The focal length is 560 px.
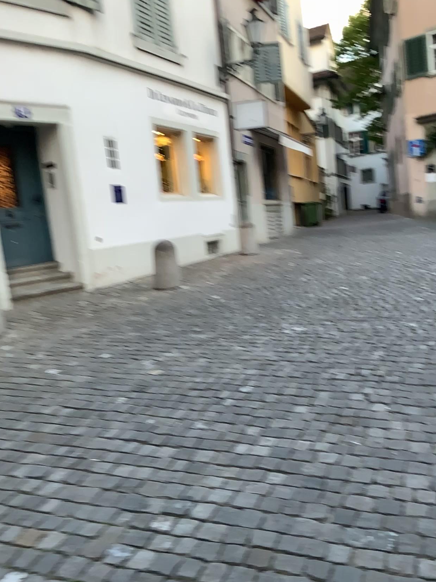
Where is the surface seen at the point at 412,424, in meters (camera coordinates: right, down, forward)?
(1.03, 0.70, 2.95)

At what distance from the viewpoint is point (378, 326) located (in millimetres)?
4781

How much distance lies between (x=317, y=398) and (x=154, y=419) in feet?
3.27

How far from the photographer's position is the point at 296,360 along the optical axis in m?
4.13

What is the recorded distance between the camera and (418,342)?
14.1 ft

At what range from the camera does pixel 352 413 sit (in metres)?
3.14

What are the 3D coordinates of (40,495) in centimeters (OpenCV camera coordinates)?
(-80, 93, 255)

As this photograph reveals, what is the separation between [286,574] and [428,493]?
764 millimetres

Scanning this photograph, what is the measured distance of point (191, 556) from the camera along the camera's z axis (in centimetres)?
204

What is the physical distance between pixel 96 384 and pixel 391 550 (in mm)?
2502

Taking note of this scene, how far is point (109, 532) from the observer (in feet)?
7.33

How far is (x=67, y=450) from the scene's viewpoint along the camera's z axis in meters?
2.97

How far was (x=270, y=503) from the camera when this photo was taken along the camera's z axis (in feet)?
7.63

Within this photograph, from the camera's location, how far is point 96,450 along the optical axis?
2.94 m

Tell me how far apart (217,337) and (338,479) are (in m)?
2.60

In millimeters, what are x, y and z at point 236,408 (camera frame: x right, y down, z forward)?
(109, 707, 3371)
